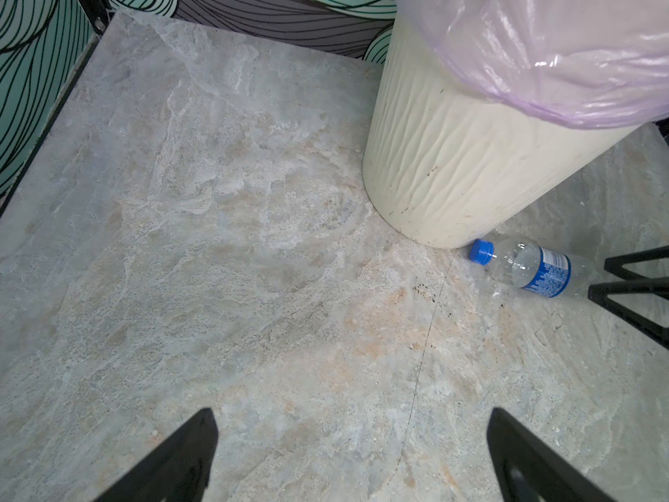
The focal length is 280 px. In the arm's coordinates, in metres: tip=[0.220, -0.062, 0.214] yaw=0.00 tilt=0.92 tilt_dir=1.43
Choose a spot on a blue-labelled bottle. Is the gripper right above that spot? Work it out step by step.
Blue-labelled bottle: at (548, 272)
Going straight down, the gripper lands at: (309, 407)
Offset right in the picture: about 0.283 m
Offset up in the picture: about 0.137 m
Picture right, in the arm's axes = (cos(yaw), sin(yaw)) = (cos(0.00), sin(0.00)) = (1.000, 0.000)
Picture up, in the arm's axes = (-sin(yaw), cos(yaw)) = (0.000, 1.000)
Move = offset right * picture right + offset up * picture up = 0.283 * (1.000, 0.000) + 0.137 * (0.000, 1.000) = (0.283, 0.137) m
Target = tip + move = (0.220, -0.062) + (0.283, 0.137) = (0.503, 0.075) m
Length of the move = sqrt(0.283^2 + 0.137^2) = 0.314 m
Lined up (within 0.02 m)? 0.314 >= 0.02, so no
